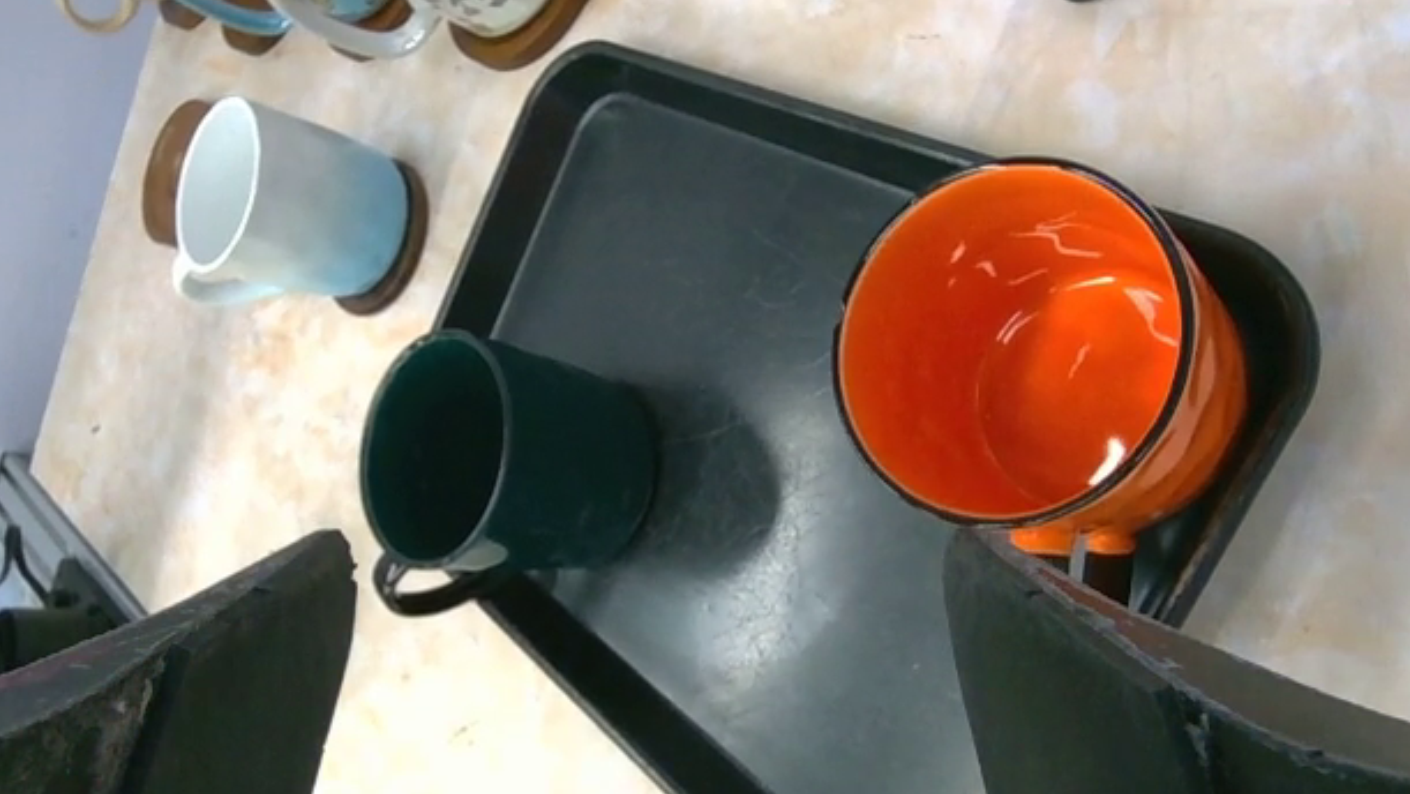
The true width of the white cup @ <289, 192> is one hundred twenty millimetres.
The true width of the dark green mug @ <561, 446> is one hundred seventeen millimetres.
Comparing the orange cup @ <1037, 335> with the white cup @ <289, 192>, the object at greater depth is the white cup.
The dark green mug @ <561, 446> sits three hundred sixty millimetres from the camera.
